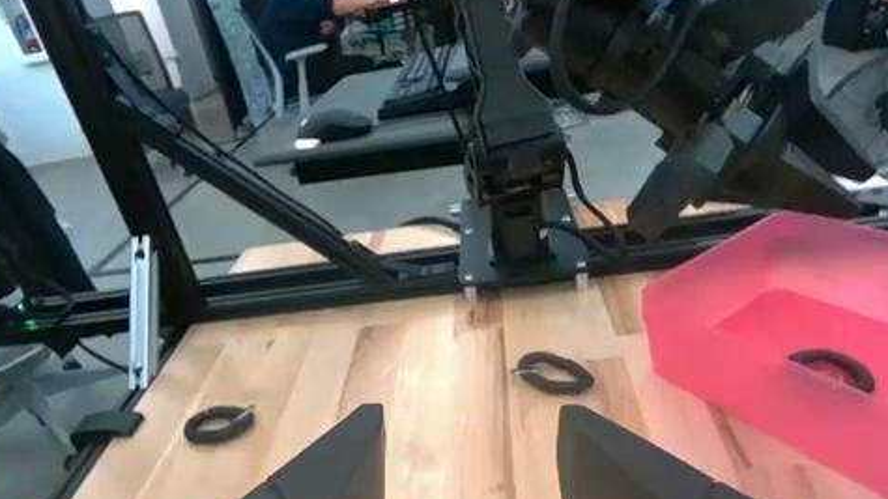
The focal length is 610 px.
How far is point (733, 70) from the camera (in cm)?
30.2
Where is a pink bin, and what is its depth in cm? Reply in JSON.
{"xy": [817, 283], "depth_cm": 49.8}
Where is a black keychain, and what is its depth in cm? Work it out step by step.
Location: (202, 434)
Edges: (186, 425), (253, 425)
Span in pixels = 253 - 186 = 67 px
Real span: about 5.8 cm
Depth = focal length * real span / span in pixels = 610 * 5.8 / 67 = 52.8 cm
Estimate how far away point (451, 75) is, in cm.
100.7
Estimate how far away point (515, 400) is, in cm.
46.1
